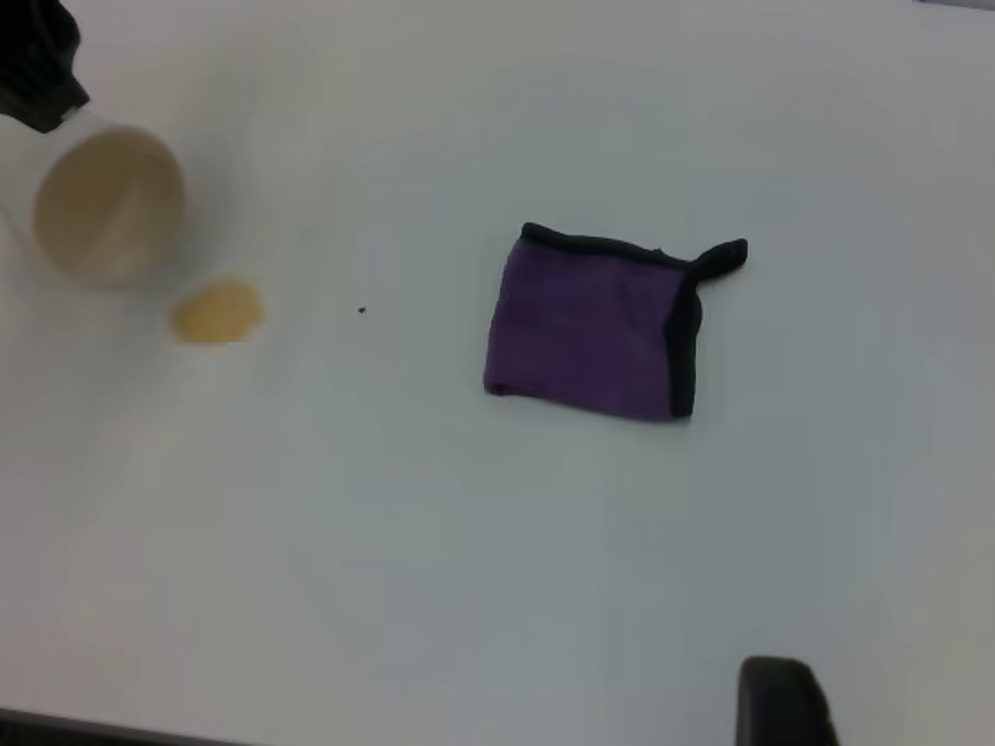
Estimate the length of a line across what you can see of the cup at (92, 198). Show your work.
Actual size: about 9.1 cm
Edges: (92, 114), (92, 285)
Apparent size = 285 - 114 = 171 px
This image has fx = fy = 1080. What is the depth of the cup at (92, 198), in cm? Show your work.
Distance from the camera = focal length * actual size / apparent size = 1080 * 9.1 / 171 = 57.5 cm
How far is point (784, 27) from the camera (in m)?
0.737
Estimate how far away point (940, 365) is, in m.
0.587
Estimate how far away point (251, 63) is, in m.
0.706
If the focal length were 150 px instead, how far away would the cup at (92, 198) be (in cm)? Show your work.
Distance from the camera = focal length * actual size / apparent size = 150 * 9.1 / 171 = 8.0 cm
